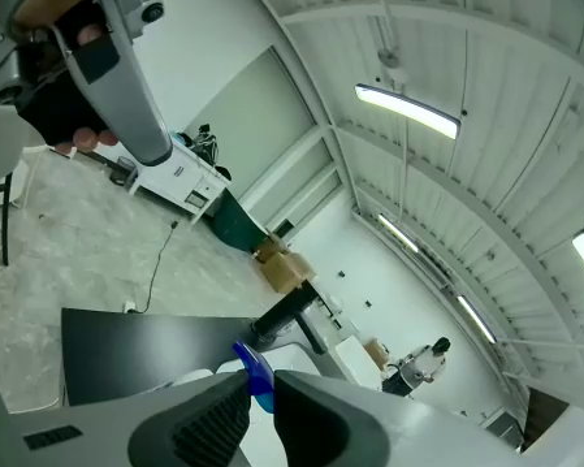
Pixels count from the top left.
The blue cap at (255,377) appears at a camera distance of 9.5 centimetres.
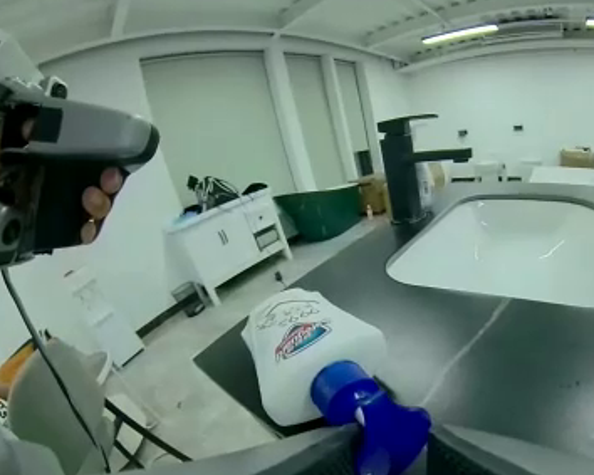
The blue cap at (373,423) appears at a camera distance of 8.5 centimetres.
